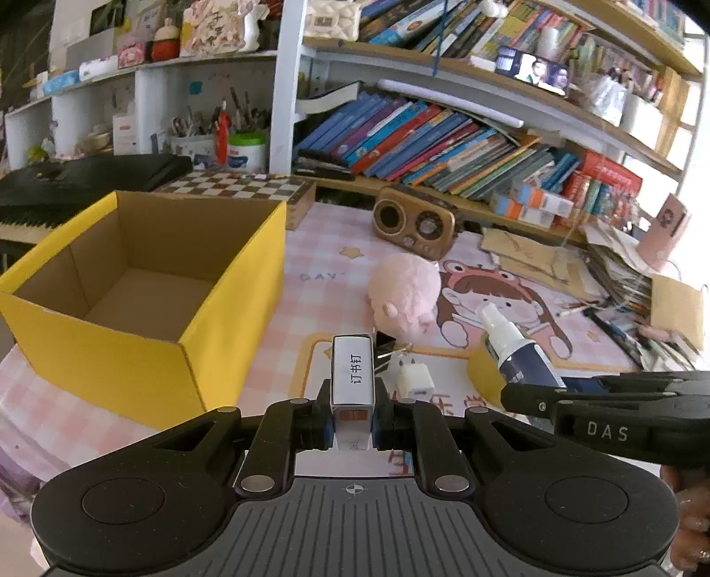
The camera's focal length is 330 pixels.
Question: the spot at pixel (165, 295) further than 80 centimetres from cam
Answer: No

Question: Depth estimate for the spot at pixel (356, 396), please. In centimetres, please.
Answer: 10.5 centimetres

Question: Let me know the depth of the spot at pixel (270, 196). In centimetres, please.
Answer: 51.3 centimetres

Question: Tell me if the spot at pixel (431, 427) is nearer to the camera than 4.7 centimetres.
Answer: No

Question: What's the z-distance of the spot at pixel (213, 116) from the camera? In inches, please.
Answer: 28.6 inches

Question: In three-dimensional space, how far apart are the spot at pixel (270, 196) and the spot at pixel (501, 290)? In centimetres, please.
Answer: 39.6 centimetres

